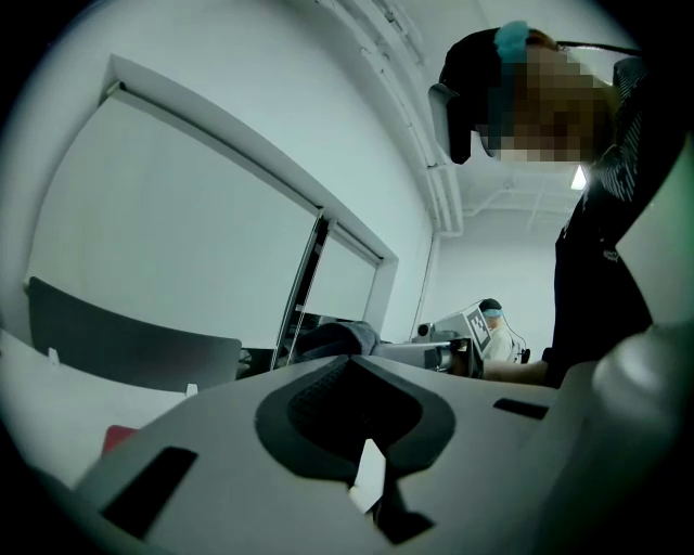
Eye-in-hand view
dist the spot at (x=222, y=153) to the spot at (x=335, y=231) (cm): 74
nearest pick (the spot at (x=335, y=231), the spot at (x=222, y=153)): spot at (x=222, y=153)
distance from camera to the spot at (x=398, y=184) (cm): 120
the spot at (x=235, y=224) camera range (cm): 57
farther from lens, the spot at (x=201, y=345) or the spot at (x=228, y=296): spot at (x=228, y=296)
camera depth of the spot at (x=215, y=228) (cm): 51
